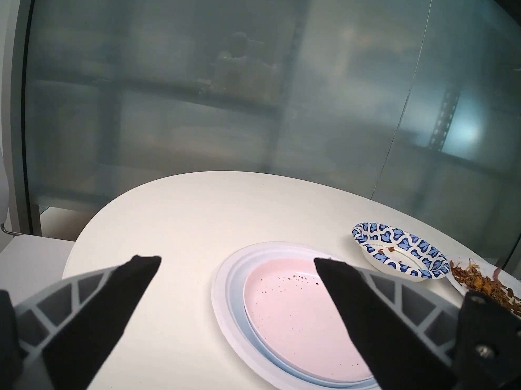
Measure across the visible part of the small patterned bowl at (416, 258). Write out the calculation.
Actual span ≈ 17.1 cm
Opposite edges: (353, 236), (449, 271)
Span in the image = √((449 − 353)² + (271 − 236)²) = 102 px
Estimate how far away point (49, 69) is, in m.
0.738
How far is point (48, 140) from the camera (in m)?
0.827
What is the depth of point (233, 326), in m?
0.245
